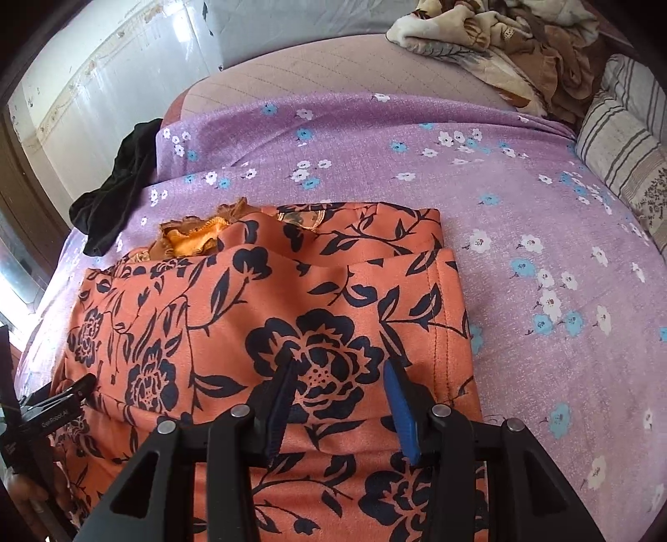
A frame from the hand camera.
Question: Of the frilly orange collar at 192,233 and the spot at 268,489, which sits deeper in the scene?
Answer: The frilly orange collar at 192,233

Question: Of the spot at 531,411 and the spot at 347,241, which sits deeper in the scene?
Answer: The spot at 347,241

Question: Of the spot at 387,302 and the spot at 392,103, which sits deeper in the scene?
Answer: The spot at 392,103

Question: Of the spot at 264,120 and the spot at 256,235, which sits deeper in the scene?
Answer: The spot at 264,120

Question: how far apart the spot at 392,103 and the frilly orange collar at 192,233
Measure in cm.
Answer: 32.3 cm

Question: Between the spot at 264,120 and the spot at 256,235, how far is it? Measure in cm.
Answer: 28.6 cm

